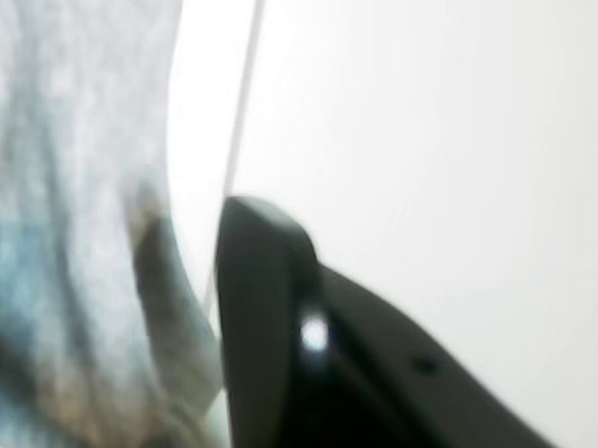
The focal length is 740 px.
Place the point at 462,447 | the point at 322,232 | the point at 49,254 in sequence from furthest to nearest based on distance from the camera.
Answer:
the point at 322,232 > the point at 49,254 > the point at 462,447

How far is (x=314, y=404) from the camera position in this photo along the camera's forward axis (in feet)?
0.278

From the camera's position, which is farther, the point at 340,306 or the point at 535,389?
the point at 535,389

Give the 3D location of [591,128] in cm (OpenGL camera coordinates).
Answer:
(5.9, 1.9, -18.1)

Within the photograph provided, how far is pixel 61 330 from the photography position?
115 mm

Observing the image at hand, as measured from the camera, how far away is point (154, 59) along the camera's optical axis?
0.421 ft

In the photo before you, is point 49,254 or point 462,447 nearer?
point 462,447

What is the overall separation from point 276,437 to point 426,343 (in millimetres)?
20

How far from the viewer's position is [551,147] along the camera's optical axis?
6.99 inches

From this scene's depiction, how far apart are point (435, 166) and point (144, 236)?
68 mm

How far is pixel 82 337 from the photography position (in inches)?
4.54

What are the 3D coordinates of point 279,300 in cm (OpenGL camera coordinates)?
(-0.3, -0.9, -8.7)

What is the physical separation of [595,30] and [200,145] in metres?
0.086

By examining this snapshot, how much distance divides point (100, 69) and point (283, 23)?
1.60 inches

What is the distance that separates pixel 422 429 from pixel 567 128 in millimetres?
120

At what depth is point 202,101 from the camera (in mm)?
140

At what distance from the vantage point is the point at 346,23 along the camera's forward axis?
150mm

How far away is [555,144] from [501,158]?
0.013m

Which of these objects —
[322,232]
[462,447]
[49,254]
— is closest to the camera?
[462,447]

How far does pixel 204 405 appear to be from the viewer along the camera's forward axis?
0.134 m

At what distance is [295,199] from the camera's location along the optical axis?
153mm

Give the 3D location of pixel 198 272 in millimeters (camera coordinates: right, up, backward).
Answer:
(-18, -9, -135)
